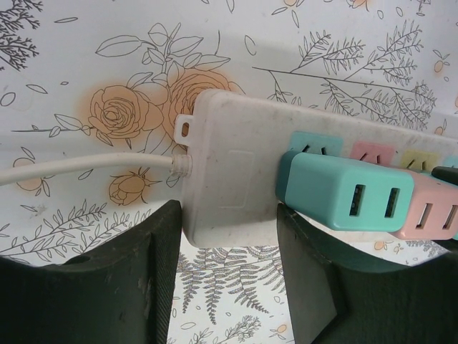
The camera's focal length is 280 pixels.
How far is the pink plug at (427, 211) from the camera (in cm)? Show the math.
True span ≈ 2.9 cm
Edges: (422, 239), (435, 179)
Span in the image = √((435 − 422)² + (239 − 179)²) = 61 px
Distance = focal length × true span / span in the image = 280 × 2.9 / 61 = 13.3 cm
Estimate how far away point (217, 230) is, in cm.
14.1
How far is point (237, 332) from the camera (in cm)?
21.2
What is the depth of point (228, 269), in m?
0.190
